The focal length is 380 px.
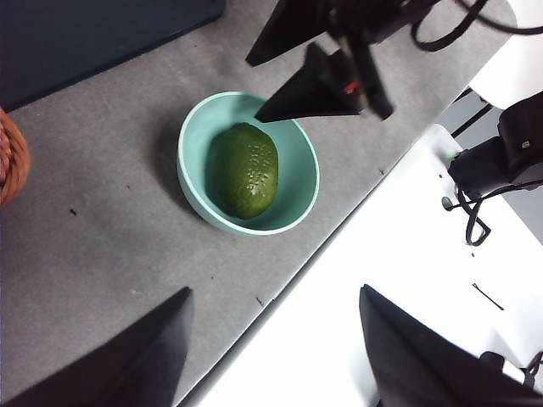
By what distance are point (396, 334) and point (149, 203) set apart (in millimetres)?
253

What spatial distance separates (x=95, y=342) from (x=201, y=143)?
17.0cm

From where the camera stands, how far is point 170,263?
29.9 centimetres

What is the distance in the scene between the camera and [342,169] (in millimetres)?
420

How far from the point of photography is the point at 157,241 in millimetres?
299

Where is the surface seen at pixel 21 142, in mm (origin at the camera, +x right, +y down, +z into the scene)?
(-146, -35, 220)

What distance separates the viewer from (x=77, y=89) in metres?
0.306

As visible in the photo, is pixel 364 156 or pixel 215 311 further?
pixel 364 156

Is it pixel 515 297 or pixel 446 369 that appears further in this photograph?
pixel 515 297

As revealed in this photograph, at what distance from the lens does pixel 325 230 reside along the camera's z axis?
0.382 m

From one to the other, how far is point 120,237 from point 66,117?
0.101 m

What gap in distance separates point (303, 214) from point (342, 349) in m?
0.135

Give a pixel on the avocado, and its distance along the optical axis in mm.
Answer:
(244, 169), 303 mm

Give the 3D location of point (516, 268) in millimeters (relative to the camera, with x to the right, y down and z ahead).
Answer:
(315, 85, 512)

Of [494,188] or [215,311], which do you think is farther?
[494,188]

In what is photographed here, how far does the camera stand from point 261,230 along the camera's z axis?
0.301 metres

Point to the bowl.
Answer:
[194, 182]

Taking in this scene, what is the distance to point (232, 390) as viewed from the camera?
0.958ft

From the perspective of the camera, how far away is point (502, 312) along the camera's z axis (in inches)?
18.56
